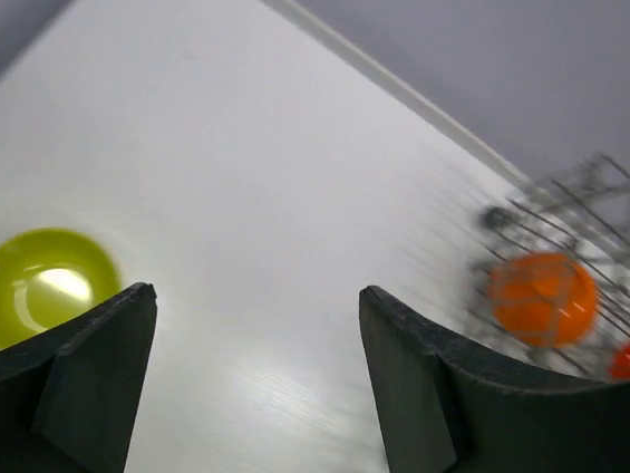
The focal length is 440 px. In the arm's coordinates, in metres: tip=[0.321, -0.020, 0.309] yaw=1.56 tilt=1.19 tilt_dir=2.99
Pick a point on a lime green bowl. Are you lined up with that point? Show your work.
Lime green bowl: at (48, 274)
Going straight down, the gripper lands at: (166, 345)
Error right in the image: about -0.110 m
Error up in the image: about 0.061 m
Image right, in the arm's axes = (cos(yaw), sin(yaw)) = (cos(1.56), sin(1.56)) = (0.011, 1.000)
Image up, in the arm's axes = (-sin(yaw), cos(yaw)) = (-1.000, 0.011)
Move = error right * image right + error up * image up = -0.110 * (0.011, 1.000) + 0.061 * (-1.000, 0.011) = (-0.062, -0.109) m
Goal = tip + move = (0.321, -0.020) + (-0.062, -0.109) = (0.259, -0.129) m
Length of the move = sqrt((-0.062)^2 + (-0.109)^2) = 0.125 m
Lined up (within 0.02 m)? 0.125 >= 0.02, so no
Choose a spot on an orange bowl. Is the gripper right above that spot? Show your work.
Orange bowl: at (542, 291)
Going straight down, the gripper lands at: (166, 345)
Error right in the image: about 0.376 m
Error up in the image: about 0.055 m
Image right, in the arm's axes = (cos(yaw), sin(yaw)) = (cos(1.56), sin(1.56)) = (0.011, 1.000)
Image up, in the arm's axes = (-sin(yaw), cos(yaw)) = (-1.000, 0.011)
Move = error right * image right + error up * image up = 0.376 * (0.011, 1.000) + 0.055 * (-1.000, 0.011) = (-0.051, 0.377) m
Goal = tip + move = (0.321, -0.020) + (-0.051, 0.377) = (0.270, 0.357) m
Length of the move = sqrt((-0.051)^2 + 0.377^2) = 0.380 m
Lined up (within 0.02 m)? 0.380 >= 0.02, so no
